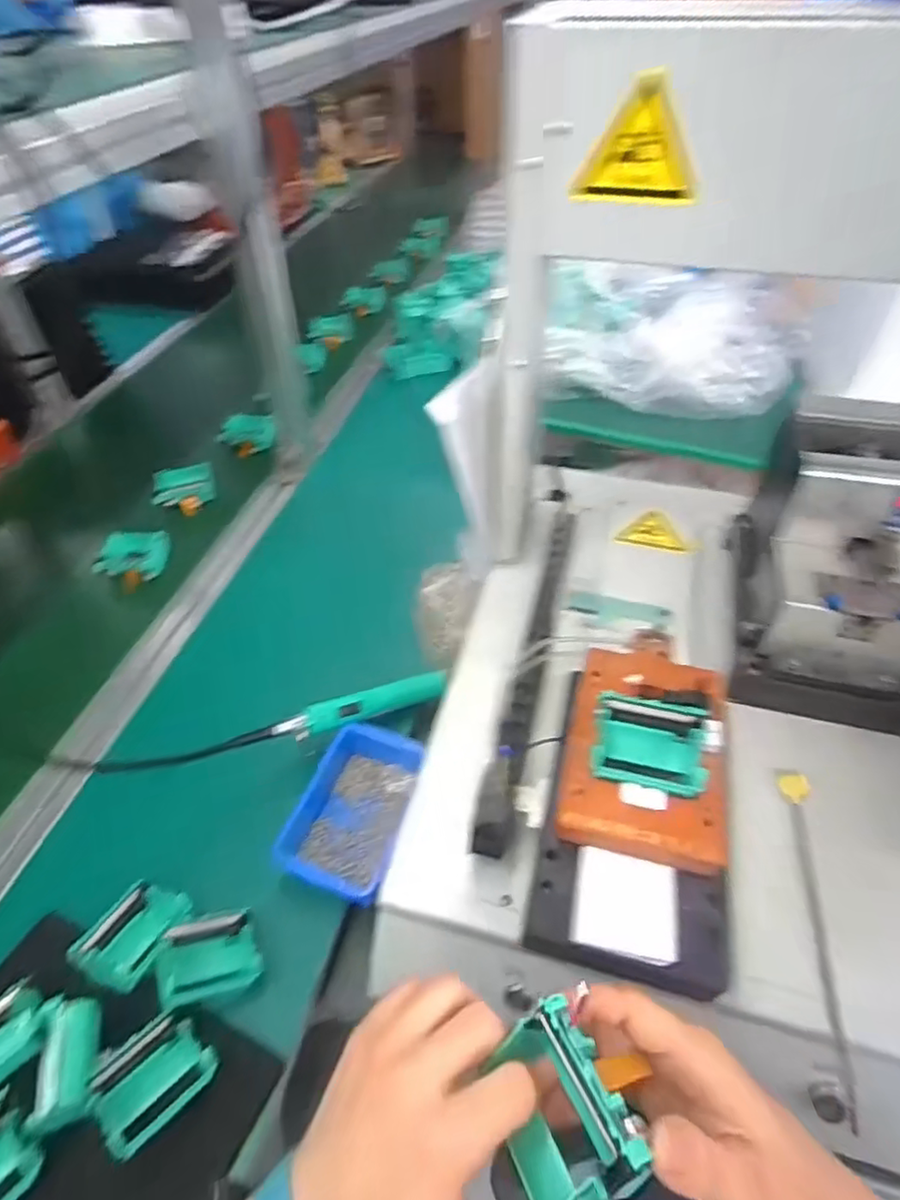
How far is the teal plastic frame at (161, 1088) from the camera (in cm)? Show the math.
Endpoints: (105, 1147), (213, 1048)
True span ≈ 10.2 cm
Span in the image = √((213 − 105)² + (1147 − 1048)²) = 147 px
Focal length ≈ 630 px
Distance from the camera = focal length × true span ÷ span in the image = 630 × 10.2 ÷ 147 = 43.7 cm
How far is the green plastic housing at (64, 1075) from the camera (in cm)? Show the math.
Endpoints: (74, 998), (57, 1130)
True span ≈ 9.2 cm
Span in the image = √((74 − 57)² + (1130 − 998)²) = 133 px
Distance from the camera = focal length × true span ÷ span in the image = 630 × 9.2 ÷ 133 = 43.6 cm
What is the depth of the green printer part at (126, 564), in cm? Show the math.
Endpoints: (93, 560), (169, 560)
True span ≈ 10.1 cm
Span in the image = 169 − 93 = 76 px
Distance from the camera = focal length × true span ÷ span in the image = 630 × 10.1 ÷ 76 = 83.7 cm
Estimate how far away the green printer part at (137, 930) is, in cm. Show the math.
Endpoints: (169, 890), (90, 981)
True span ≈ 9.8 cm
Span in the image = √((169 − 90)² + (981 − 890)²) = 121 px
Distance from the camera = focal length × true span ÷ span in the image = 630 × 9.8 ÷ 121 = 51.0 cm
